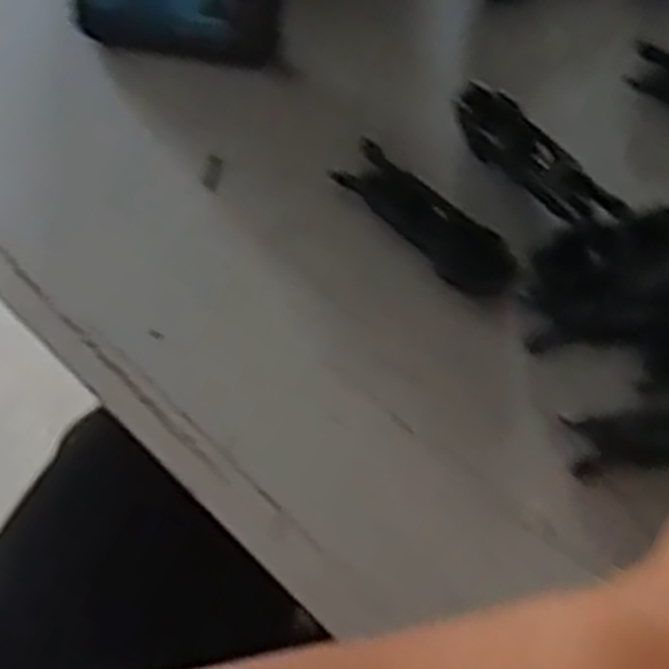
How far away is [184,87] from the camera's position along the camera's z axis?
15.41 inches

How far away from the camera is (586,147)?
38.2 cm

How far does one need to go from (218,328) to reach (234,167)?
0.061 metres

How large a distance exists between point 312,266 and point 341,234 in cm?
1.6

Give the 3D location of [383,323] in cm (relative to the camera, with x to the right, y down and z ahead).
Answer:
(1.7, -0.5, 36.8)

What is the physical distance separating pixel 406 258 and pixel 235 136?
7.9 centimetres

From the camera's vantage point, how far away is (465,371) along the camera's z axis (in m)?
0.363

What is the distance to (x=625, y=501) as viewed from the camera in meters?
0.349

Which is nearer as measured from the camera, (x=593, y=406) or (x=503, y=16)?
(x=593, y=406)

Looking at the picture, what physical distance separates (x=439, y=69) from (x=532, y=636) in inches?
8.37

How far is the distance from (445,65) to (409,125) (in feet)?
0.097

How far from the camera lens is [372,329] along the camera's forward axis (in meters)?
0.368

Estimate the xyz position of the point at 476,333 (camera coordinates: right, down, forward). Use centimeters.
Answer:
(4.8, -0.1, 36.5)

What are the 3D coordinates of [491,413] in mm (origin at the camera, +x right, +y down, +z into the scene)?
(52, 25, 360)

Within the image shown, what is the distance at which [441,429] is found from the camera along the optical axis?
14.20 inches

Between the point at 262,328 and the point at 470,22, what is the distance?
5.79 inches

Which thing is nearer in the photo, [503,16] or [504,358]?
[504,358]

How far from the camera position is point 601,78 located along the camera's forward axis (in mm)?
394

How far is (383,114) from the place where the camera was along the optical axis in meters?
0.390

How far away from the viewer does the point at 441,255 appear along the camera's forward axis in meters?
0.369
